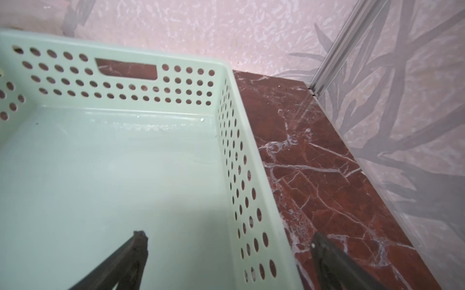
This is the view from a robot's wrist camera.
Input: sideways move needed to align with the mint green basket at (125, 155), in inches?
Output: Left: 4.8 in
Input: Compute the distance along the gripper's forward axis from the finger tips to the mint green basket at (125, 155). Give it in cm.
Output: 10.4 cm
